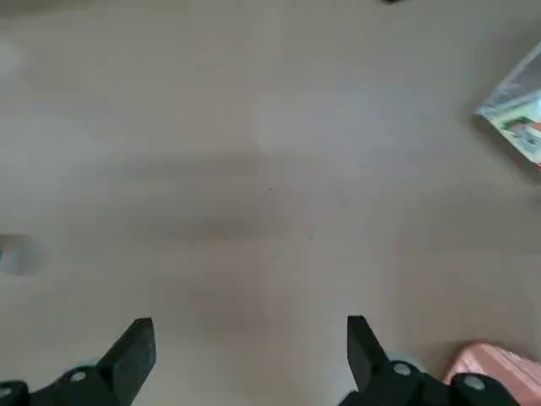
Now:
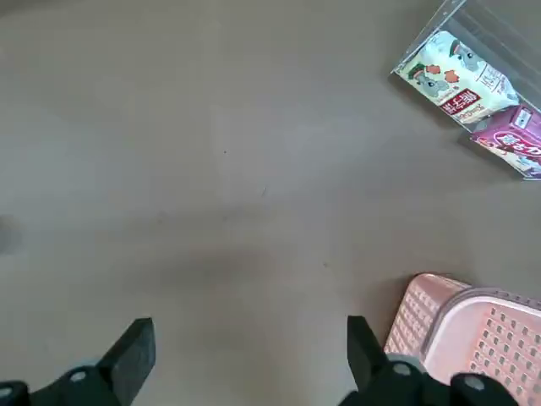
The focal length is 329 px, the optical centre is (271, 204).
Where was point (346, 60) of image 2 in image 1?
[422, 94]
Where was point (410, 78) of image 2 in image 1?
[504, 128]
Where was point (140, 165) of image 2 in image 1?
[171, 193]
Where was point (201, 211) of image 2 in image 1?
[235, 251]
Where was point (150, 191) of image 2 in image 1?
[180, 223]
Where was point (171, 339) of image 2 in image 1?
[190, 379]
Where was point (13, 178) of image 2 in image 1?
[31, 194]
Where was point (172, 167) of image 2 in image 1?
[206, 199]
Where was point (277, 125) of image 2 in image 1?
[331, 163]
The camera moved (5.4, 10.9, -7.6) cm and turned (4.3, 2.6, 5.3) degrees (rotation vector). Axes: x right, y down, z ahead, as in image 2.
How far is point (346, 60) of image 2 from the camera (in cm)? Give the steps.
Same point in image 1: (422, 94)
Lens distortion: small
Without the rotation = (422, 94) rotated by (-4.3, -2.6, -5.3) degrees = (392, 110)
Disparity in y = 110 - 60 = 50 px
Pixels from centre = 110 - 204 = -94 px
Depth = (focal length * move down - pixels from centre * move ahead) / disparity = (329 * 10.9 - (-94) * (-7.6)) / 50 = (3586.1 - 714.4) / 50 = 2871.7 / 50 = 57.4 cm
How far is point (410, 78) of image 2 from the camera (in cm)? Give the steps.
Same point in image 1: (504, 128)
Lens distortion: small
Without the rotation = (504, 128) rotated by (-4.3, -2.6, -5.3) degrees = (472, 136)
Disparity in x = 472 - 410 = 62 px
Pixels from centre = 472 - 271 = 201 px
Depth = (focal length * move right - pixels from centre * move ahead) / disparity = (329 * 5.4 - 201 * (-7.6)) / 62 = (1776.6 - (-1527.6)) / 62 = 3304.2 / 62 = 53.3 cm
